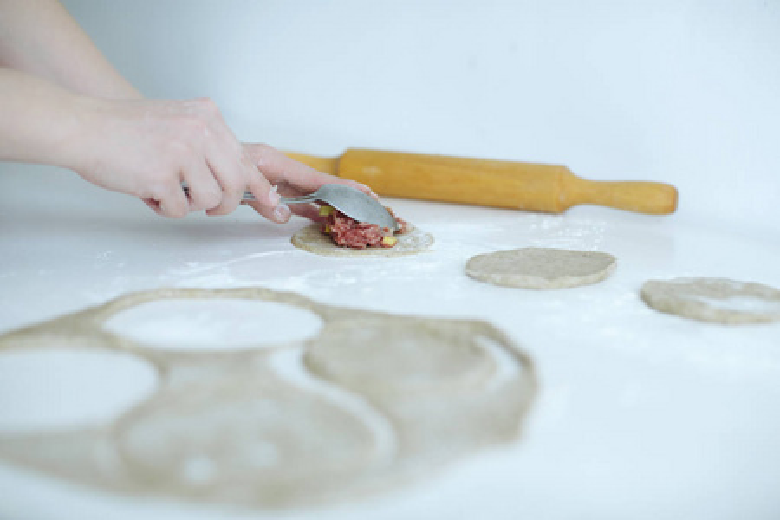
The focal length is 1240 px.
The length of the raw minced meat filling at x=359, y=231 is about 2.5in.
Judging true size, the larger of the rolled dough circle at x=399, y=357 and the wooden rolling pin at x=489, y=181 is the wooden rolling pin.
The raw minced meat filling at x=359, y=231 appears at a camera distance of 37.8in.
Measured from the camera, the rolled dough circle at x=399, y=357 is 28.6in away.
